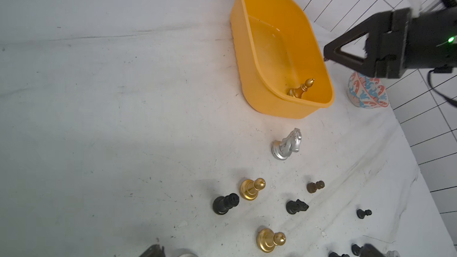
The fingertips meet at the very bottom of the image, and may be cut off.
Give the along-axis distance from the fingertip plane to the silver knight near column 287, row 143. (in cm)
20

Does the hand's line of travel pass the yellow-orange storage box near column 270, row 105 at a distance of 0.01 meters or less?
No.

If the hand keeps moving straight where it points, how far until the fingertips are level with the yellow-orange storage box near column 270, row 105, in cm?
23

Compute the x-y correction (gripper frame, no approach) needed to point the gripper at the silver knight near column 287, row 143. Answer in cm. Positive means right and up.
(+4, -5)

